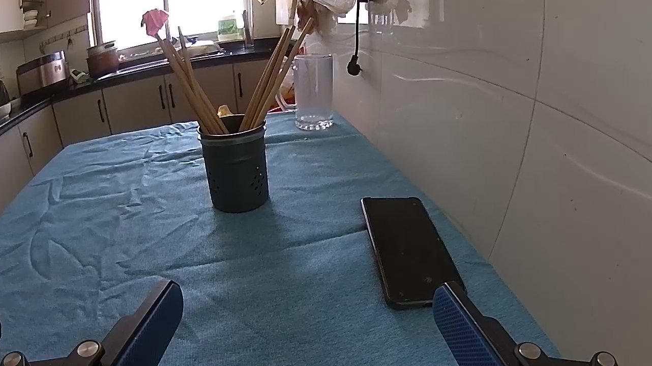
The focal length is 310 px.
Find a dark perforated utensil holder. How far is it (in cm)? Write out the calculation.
Location: (235, 158)
Edges: (206, 171), (266, 166)
Apparent size = sqrt((266 - 206)^2 + (171 - 166)^2) = 60 px
Physical size ≈ 7.1 cm
Distance = focal length * physical size / apparent size = 310 * 7.1 / 60 = 36.7 cm
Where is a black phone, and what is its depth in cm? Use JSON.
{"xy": [413, 261], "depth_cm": 27.7}
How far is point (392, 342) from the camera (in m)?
0.213
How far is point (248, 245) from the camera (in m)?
0.319
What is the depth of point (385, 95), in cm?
71.0
